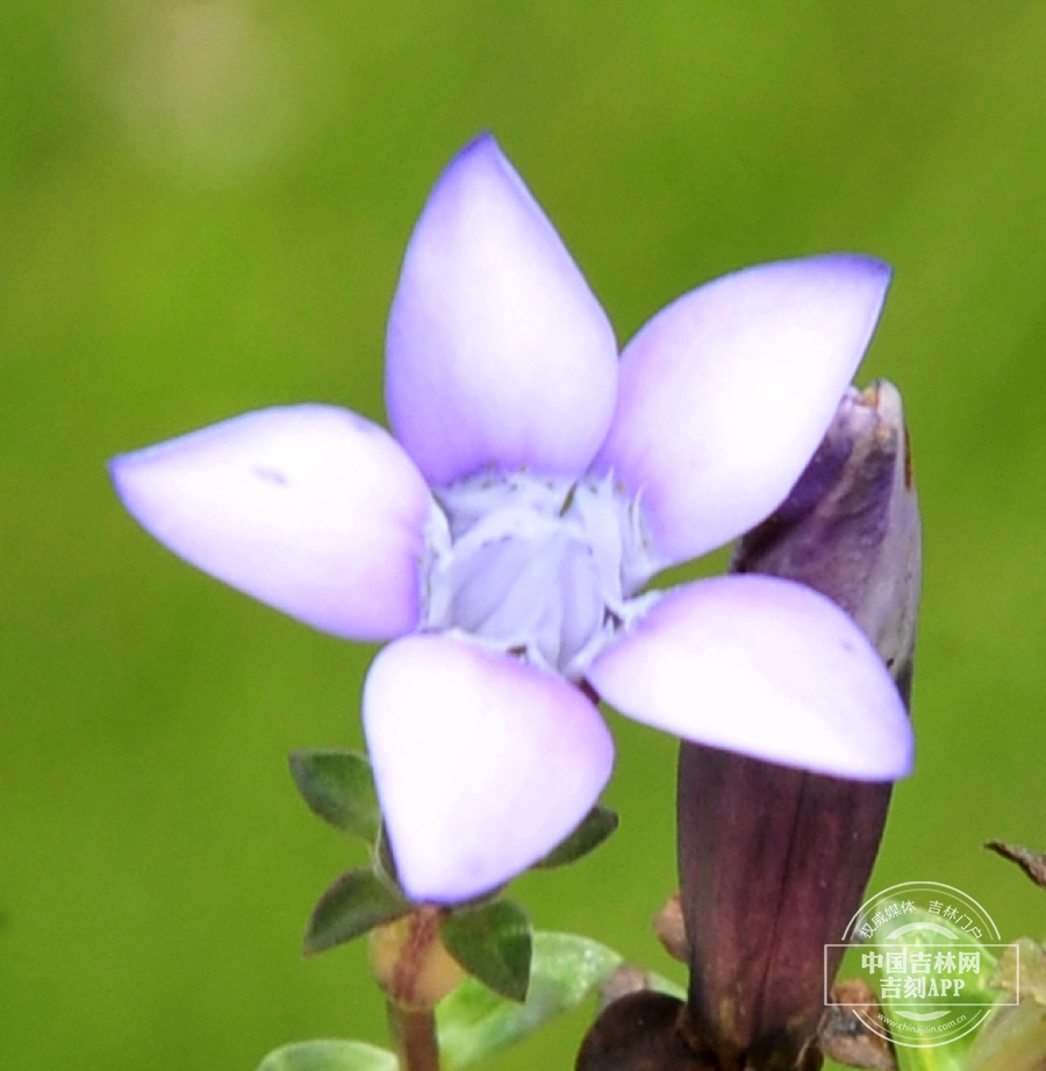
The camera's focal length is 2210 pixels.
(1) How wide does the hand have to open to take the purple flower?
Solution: Something like 16 millimetres.
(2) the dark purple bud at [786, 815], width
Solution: Probably around 5 millimetres.
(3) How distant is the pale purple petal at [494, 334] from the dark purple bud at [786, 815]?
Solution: I get 13 millimetres.
